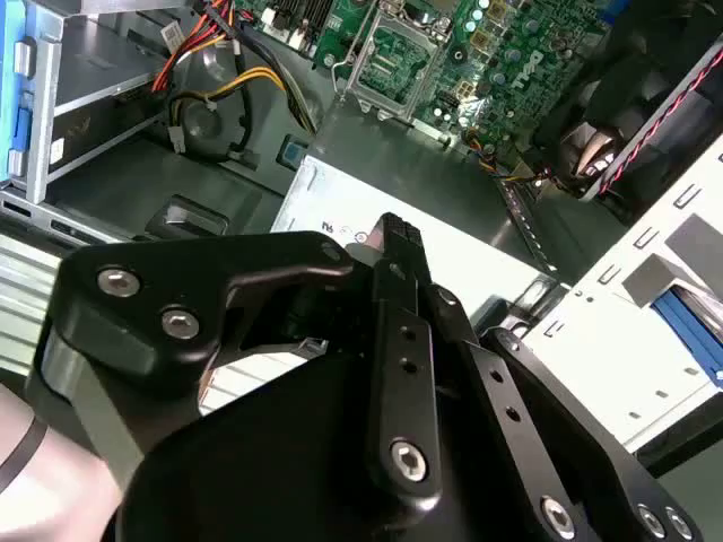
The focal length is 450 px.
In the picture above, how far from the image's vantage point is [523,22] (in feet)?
0.936

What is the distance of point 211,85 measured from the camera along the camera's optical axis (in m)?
0.325

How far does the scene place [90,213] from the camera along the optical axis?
237 millimetres

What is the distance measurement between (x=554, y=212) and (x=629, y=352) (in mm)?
266

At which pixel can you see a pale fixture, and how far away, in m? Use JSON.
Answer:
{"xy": [616, 332], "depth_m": 0.440}

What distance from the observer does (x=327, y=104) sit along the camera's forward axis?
0.332 metres

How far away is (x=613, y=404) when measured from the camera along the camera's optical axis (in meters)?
0.496

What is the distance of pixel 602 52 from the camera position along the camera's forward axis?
0.245 meters

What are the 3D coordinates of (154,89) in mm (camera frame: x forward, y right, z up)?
(279, -129, 113)

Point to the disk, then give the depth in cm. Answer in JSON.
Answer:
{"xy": [691, 325], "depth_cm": 32.9}

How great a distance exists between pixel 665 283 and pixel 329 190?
0.305 m

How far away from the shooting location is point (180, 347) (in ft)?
0.222

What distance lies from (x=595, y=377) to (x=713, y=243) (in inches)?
8.31

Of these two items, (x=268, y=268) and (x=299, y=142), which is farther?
(x=299, y=142)

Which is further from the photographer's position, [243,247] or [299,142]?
[299,142]

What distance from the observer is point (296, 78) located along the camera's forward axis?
12.68 inches

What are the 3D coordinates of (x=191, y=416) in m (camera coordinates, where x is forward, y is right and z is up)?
(0.071, -0.027, -0.024)

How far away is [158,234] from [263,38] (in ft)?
0.543
